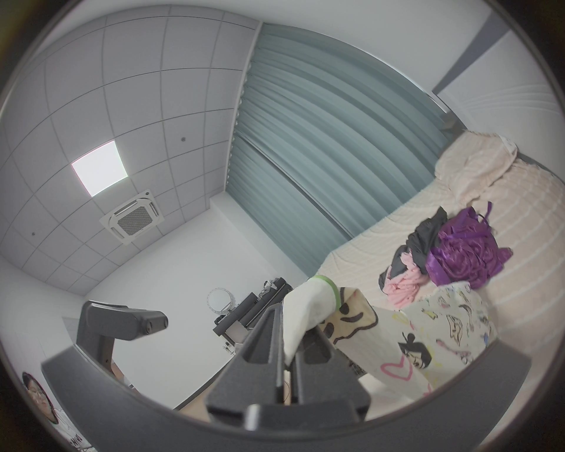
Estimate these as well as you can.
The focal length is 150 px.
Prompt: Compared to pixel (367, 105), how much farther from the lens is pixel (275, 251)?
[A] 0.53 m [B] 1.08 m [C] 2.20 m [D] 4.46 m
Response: [C]

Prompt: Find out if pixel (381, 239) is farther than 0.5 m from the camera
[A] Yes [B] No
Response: [A]

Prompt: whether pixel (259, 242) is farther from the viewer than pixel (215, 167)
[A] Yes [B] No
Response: [A]

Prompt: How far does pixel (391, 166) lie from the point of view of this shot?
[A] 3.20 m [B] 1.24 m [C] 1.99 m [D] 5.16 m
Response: [B]

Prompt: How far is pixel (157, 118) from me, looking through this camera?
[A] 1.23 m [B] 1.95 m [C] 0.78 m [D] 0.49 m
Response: [A]

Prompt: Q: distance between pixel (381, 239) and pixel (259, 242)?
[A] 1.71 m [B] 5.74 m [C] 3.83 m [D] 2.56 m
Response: [D]

